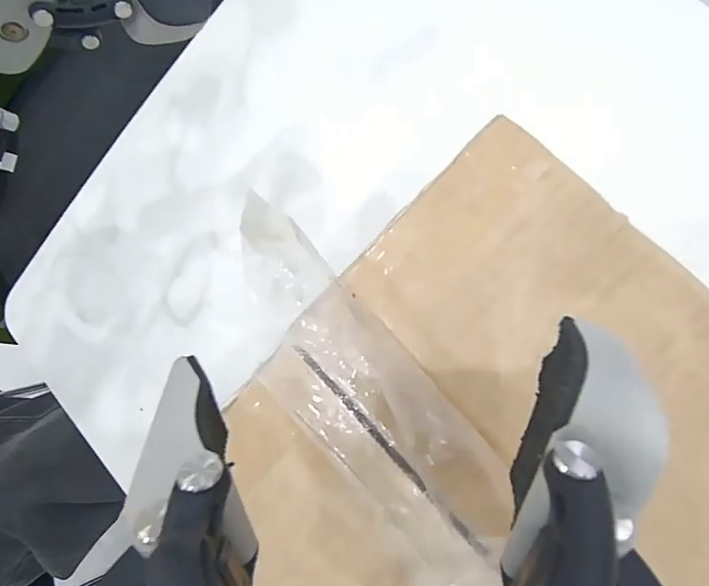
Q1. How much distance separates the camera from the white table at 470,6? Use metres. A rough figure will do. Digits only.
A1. 0.37

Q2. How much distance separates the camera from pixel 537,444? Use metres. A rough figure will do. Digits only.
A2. 0.09

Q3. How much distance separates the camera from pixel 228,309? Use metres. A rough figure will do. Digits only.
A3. 0.39

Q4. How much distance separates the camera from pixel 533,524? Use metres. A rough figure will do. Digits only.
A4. 0.07

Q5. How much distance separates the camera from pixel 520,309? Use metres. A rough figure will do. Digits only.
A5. 0.16

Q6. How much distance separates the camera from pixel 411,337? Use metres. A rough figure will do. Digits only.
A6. 0.17

